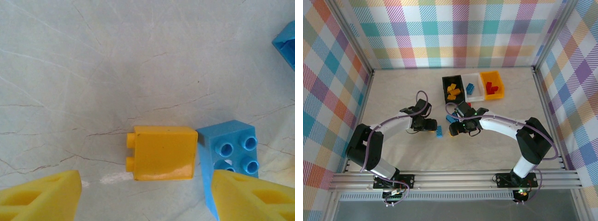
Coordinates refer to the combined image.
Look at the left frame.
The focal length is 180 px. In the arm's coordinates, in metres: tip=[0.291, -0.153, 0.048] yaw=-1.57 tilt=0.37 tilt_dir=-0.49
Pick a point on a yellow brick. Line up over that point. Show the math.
Yellow brick: pixel (161, 153)
Going straight down, the gripper lands at: (141, 166)
Offset right in the picture ≈ 0.013 m
Offset up in the picture ≈ 0.008 m
Picture right, in the arm's axes = (cos(yaw), sin(yaw)) = (cos(-1.57), sin(-1.57)) = (0.001, -1.000)
Picture up, in the arm's axes = (-sin(yaw), cos(yaw)) = (1.000, 0.001)
Move = offset right × picture right + offset up × picture up = 0.013 × (0.001, -1.000) + 0.008 × (1.000, 0.001) = (0.008, -0.013) m
Target = tip + move = (0.291, -0.153) + (0.008, -0.013) = (0.299, -0.166) m
Distance to move = √(0.008² + (-0.013)²) = 0.015 m
Lined up before moving (within 0.02 m)? 0.015 < 0.02, so yes
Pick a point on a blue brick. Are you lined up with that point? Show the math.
Blue brick: pixel (230, 152)
Going straight down, the gripper lands at: (141, 166)
Offset right in the picture ≈ 0.053 m
Offset up in the picture ≈ 0.009 m
Picture right, in the arm's axes = (cos(yaw), sin(yaw)) = (cos(-1.57), sin(-1.57)) = (0.001, -1.000)
Picture up, in the arm's axes = (-sin(yaw), cos(yaw)) = (1.000, 0.001)
Move = offset right × picture right + offset up × picture up = 0.053 × (0.001, -1.000) + 0.009 × (1.000, 0.001) = (0.009, -0.053) m
Target = tip + move = (0.291, -0.153) + (0.009, -0.053) = (0.300, -0.206) m
Distance to move = √(0.009² + (-0.053)²) = 0.054 m
Lined up (within 0.02 m)? 0.054 ≥ 0.02, so no
